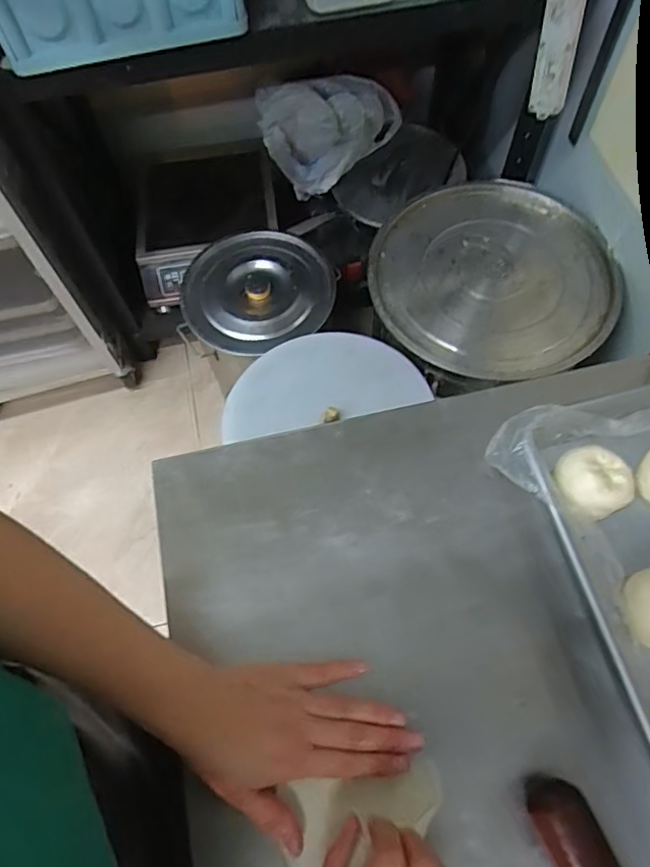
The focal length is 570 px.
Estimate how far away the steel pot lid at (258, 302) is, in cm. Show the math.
Endpoints: (180, 294), (336, 294)
True size ≈ 32.5 cm
Size in the image = 336 - 180 = 156 px
Depth = focal length · true size / size in the image = 570 · 32.5 / 156 = 118.8 cm
